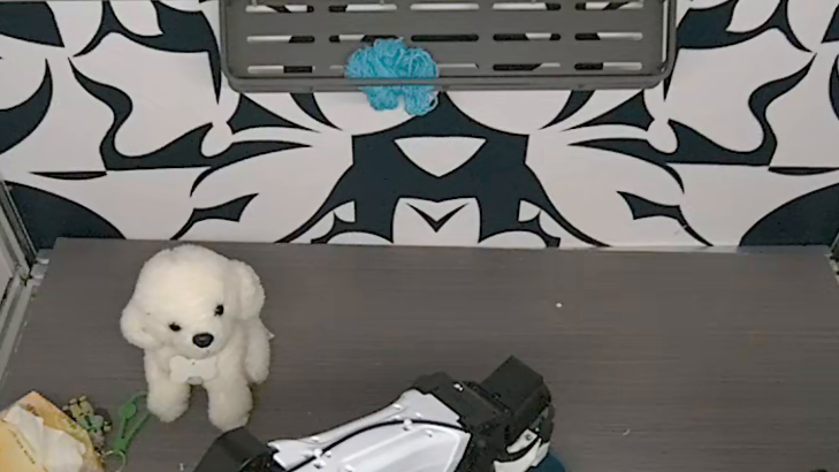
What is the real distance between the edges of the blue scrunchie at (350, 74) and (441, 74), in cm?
9.6
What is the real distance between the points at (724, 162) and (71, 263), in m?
0.906
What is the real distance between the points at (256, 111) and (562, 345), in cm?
49.5
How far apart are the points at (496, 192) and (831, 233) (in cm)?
50.1
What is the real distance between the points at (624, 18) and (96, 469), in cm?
78.8
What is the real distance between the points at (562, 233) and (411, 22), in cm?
42.3
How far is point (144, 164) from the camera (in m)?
1.140
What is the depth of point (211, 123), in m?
1.106
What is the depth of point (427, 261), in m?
1.246
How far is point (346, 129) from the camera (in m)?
1.122
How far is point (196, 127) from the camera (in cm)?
111.2
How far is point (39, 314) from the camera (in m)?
1.198
